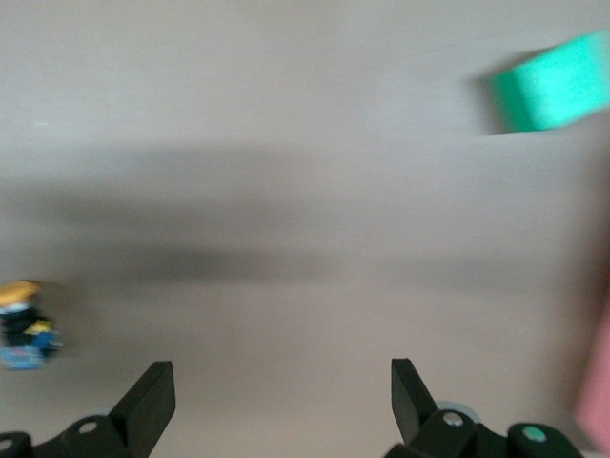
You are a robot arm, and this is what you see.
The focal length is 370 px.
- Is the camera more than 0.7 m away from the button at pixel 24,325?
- No
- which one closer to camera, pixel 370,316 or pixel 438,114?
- Pixel 438,114
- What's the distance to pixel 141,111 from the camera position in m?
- Approx. 0.313 m
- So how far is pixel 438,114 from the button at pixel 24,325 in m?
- Approx. 0.416 m
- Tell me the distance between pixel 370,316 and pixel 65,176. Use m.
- Approx. 0.307 m
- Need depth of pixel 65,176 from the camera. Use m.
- Approx. 0.328 m
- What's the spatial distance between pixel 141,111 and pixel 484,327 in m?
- Approx. 0.368 m
